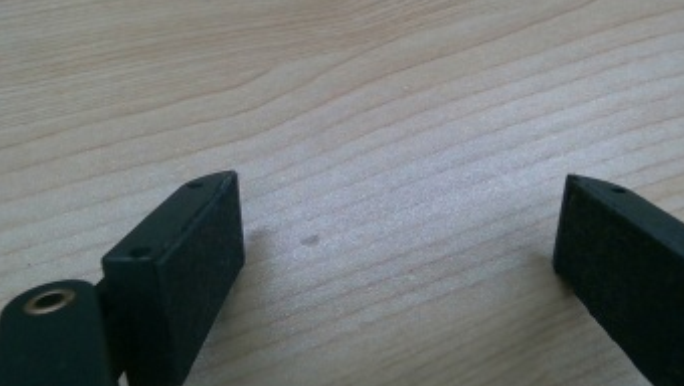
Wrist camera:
> Is the separation between the point at 363,157 and the camera under 10 in?
Options: No | Yes
Yes
> How far away does the point at 300,218 sit from the point where this was shot?
Options: 16 in | 4 in | 8 in | 2 in
4 in
> which one is more distant the point at 423,312 or the point at 135,165
Options: the point at 135,165 | the point at 423,312
the point at 135,165
> How far into the scene is the point at 501,183, counting from the camera?
Options: 1 in | 4 in | 2 in | 10 in
4 in
